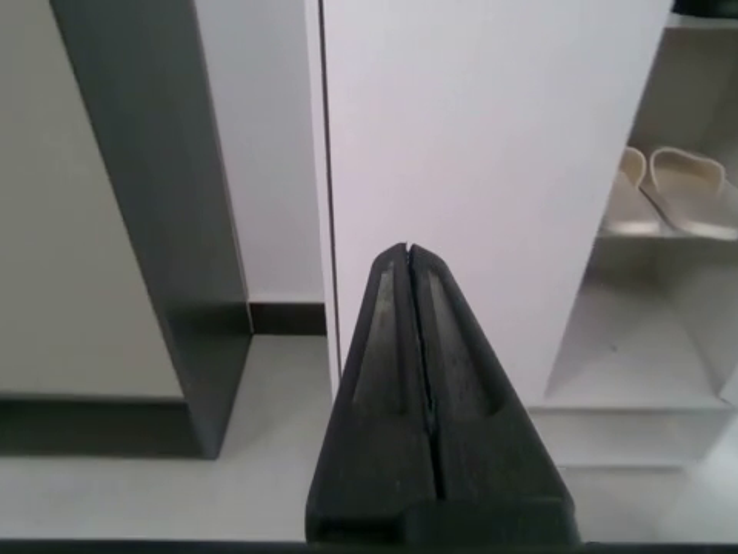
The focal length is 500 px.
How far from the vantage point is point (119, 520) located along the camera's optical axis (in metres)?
0.713

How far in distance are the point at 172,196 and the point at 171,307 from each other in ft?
0.420

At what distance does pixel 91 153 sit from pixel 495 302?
1.379 feet

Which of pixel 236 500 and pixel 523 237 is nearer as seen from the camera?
pixel 523 237

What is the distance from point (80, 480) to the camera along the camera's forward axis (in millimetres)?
755

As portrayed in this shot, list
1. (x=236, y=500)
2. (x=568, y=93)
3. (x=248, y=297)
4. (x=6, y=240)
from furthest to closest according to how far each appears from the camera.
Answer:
(x=248, y=297)
(x=236, y=500)
(x=6, y=240)
(x=568, y=93)

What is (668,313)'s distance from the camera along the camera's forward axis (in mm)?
807

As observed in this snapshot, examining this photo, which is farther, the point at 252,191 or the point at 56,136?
the point at 252,191

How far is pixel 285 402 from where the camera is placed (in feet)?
2.825

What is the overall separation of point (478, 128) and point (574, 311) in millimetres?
468

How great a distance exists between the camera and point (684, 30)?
2.186ft

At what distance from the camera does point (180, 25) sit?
60.4 centimetres

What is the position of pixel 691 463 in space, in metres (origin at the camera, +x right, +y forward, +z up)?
(0.476, 0.763, -0.276)

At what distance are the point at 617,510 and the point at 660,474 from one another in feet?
0.326

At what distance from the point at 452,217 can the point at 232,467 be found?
52.6 centimetres

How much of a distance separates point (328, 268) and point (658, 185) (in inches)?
16.76

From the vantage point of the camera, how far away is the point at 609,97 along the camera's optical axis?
1.391 feet

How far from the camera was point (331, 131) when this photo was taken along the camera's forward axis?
0.442 m

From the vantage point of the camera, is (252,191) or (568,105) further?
(252,191)

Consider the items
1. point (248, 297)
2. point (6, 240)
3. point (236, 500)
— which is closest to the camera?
point (6, 240)

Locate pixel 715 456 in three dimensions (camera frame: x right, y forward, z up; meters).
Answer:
(0.524, 0.781, -0.271)

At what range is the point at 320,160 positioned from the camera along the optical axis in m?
0.457

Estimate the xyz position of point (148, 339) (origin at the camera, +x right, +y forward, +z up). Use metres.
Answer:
(-0.260, 0.603, -0.073)
